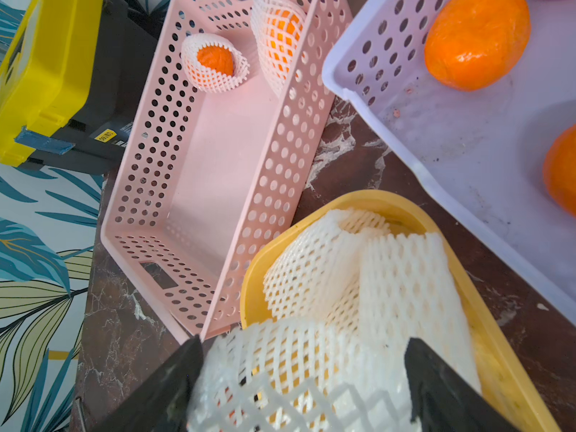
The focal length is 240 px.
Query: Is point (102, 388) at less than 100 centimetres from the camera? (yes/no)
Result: Yes.
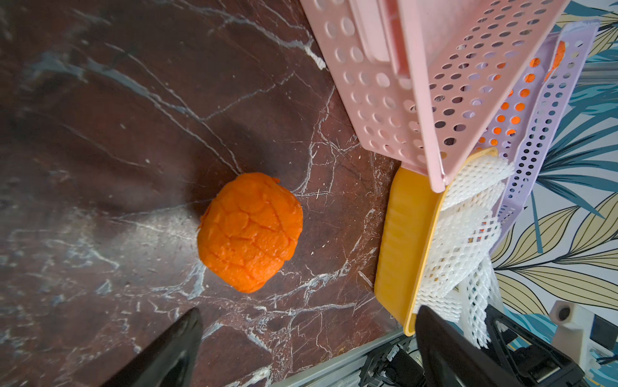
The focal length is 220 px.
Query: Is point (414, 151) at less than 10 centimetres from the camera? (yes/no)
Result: No.
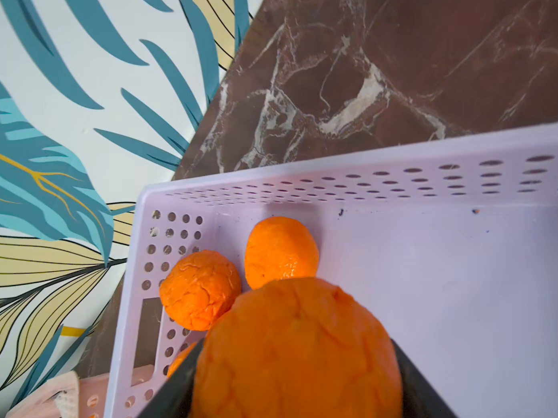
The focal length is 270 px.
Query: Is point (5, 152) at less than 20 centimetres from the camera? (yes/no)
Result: No.
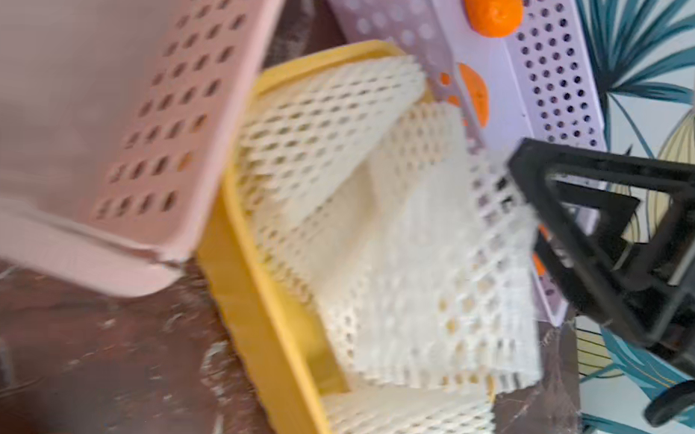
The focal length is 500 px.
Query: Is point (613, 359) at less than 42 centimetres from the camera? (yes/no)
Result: No.
